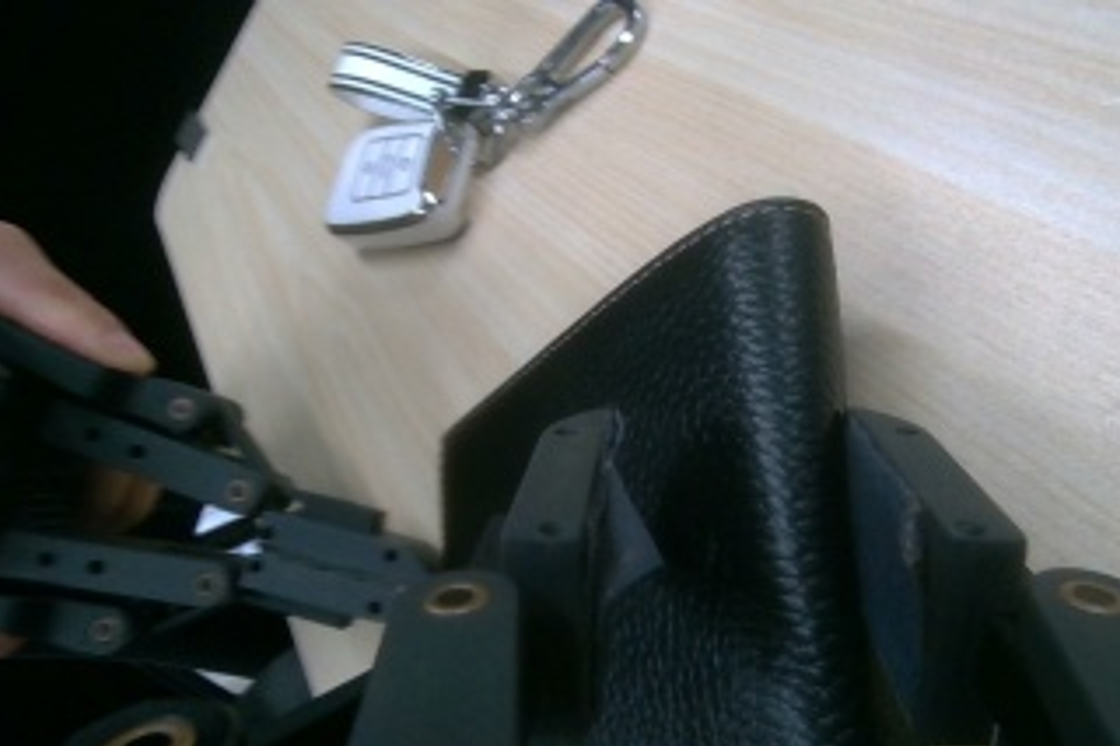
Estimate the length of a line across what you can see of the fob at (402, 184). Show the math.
Physical span ≈ 3.8 cm
Opposite edges: (402, 124), (402, 243)
Span in pixels = 243 - 124 = 119 px
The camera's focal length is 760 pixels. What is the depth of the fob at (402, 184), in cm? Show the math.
Depth = focal length · physical span / span in pixels = 760 · 3.8 / 119 = 24.3 cm
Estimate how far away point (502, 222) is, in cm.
21.5
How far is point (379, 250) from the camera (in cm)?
25.7
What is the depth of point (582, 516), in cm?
7.5
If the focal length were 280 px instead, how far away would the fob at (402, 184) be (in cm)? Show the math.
Depth = focal length · physical span / span in pixels = 280 · 3.8 / 119 = 8.9 cm
